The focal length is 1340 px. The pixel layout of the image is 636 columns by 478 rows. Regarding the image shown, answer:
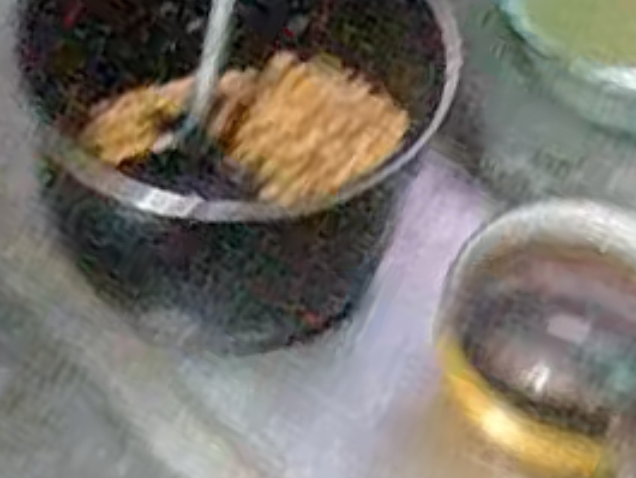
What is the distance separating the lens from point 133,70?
0.82 m

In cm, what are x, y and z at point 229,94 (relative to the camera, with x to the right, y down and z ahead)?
(-5.7, -9.3, 85.8)

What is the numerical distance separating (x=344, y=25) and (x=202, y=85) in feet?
0.37

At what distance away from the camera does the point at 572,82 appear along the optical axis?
2.900 feet

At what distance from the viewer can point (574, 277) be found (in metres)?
0.72

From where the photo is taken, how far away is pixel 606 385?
2.213ft

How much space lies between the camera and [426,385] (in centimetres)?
78.3

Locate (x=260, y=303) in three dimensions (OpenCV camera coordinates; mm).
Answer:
(-34, 38, 793)

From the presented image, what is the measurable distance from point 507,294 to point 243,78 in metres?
0.24

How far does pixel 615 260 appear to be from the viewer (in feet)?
2.36

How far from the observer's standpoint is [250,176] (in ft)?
2.79

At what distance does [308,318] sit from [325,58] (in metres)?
0.17

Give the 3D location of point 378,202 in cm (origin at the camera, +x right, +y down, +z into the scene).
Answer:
(3.5, -2.1, 79.1)

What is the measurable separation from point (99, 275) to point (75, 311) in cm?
2.5

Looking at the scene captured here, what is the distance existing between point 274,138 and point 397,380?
0.18m

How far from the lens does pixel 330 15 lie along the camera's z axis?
0.85 m

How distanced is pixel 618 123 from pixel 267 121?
23.3 cm

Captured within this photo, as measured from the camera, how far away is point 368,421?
2.552ft
